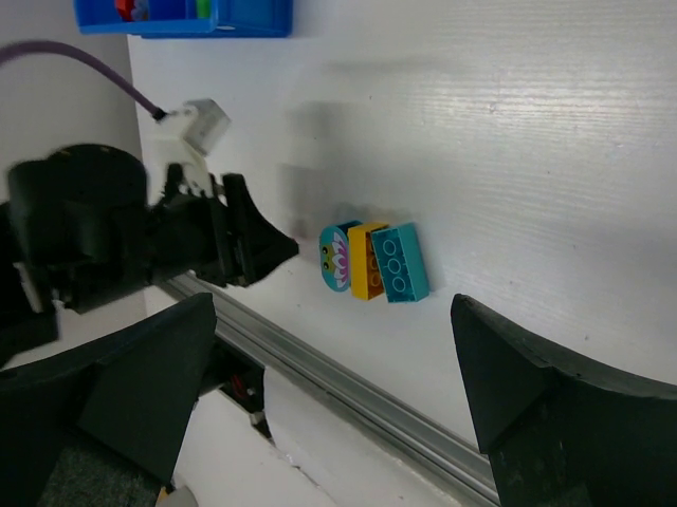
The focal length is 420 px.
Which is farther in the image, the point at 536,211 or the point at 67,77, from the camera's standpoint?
the point at 67,77

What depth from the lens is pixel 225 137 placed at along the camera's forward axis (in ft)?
1.68

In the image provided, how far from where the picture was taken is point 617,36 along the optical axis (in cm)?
22.5

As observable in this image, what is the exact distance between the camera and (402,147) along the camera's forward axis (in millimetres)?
339

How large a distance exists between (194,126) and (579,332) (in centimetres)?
30.9

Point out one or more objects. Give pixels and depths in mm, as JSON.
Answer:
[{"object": "cyan brick", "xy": [400, 262], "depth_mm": 342}]

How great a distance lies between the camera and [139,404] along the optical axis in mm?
97

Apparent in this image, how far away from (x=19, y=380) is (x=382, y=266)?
0.979ft

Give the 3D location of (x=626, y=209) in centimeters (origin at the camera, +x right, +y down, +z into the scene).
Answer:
(16.4, -2.4, 24.1)

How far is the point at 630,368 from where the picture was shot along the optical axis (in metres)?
0.26

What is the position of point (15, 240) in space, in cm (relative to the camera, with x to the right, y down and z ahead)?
(-20.6, -0.6, 25.4)

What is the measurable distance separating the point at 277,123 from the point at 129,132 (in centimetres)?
41.8

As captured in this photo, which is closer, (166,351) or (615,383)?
(615,383)

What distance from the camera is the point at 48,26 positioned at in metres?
0.60

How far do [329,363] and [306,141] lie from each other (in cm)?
24.8

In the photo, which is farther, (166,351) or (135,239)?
(135,239)

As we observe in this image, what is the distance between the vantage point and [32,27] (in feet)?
1.94

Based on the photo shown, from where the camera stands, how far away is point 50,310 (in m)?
0.26
